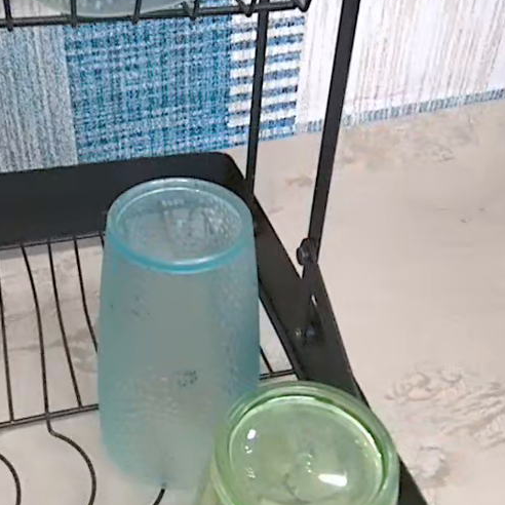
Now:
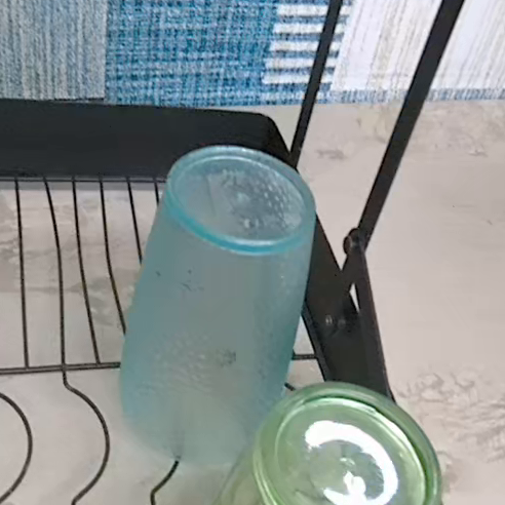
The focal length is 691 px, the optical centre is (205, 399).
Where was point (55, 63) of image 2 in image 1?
[27, 139]
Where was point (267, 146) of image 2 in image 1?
[213, 176]
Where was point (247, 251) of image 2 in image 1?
[188, 270]
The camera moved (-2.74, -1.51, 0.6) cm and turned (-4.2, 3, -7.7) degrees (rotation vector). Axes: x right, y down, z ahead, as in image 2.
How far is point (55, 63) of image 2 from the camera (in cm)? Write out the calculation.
Match in image 1: (27, 139)
Lens distortion: small, but non-square pixels can throw off triangulation
Depth ≈ 53.3 cm
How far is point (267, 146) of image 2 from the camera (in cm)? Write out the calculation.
Match in image 1: (213, 176)
Lens distortion: small, but non-square pixels can throw off triangulation
Depth ≈ 43.6 cm
